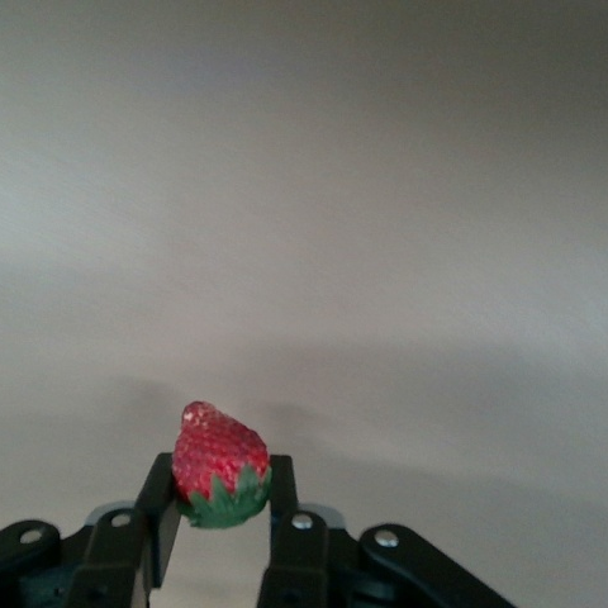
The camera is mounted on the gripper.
<question>how wide the strawberry is?</question>
<answer>2.9 cm</answer>
<question>How far from the camera would you say the strawberry is?</question>
<answer>14.2 cm</answer>
